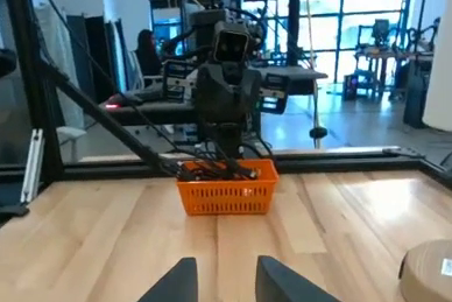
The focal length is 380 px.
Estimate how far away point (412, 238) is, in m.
0.480
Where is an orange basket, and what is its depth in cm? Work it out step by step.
Pixel: (212, 197)
Edges: (178, 188), (274, 186)
Apparent span = √((274 − 178)² + (188 − 186)²) = 96 px
Actual span ≈ 13.8 cm
Distance = focal length × actual span ÷ apparent span = 380 × 13.8 ÷ 96 = 54.6 cm
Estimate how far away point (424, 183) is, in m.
0.660
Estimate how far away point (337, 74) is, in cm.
457.1
